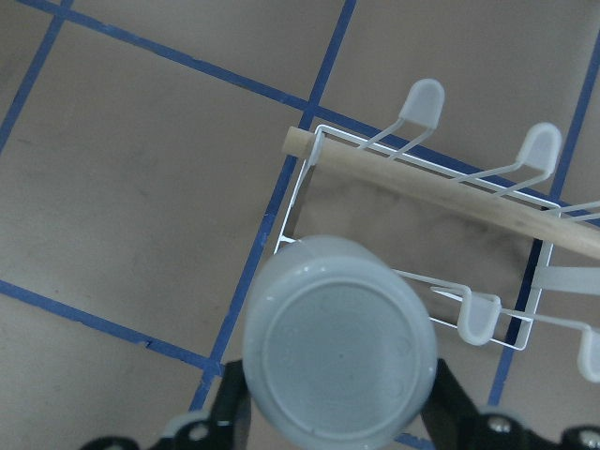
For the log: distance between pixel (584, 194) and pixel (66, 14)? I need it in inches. about 19.5 inches
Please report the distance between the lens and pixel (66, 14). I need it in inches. about 15.2 inches
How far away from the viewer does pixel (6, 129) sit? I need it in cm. about 37.3 centimeters
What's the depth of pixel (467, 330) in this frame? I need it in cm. about 22.4 centimeters
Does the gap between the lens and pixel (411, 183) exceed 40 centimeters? no
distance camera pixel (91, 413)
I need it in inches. about 14.1 inches
